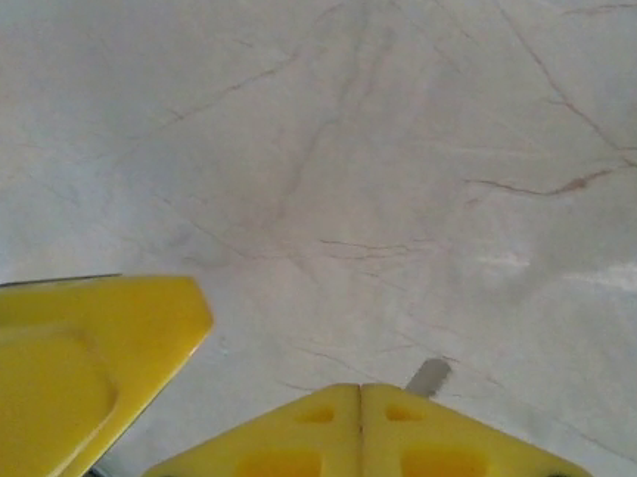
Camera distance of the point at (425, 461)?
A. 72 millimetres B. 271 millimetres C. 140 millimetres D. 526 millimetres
A.

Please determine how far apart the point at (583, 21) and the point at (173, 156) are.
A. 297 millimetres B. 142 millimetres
B.

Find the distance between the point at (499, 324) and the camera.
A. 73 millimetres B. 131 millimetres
B.

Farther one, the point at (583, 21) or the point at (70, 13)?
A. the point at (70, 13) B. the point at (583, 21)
A.

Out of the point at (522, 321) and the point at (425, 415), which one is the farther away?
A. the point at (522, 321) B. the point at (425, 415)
A.

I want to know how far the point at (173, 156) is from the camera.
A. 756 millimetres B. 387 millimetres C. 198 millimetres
C.

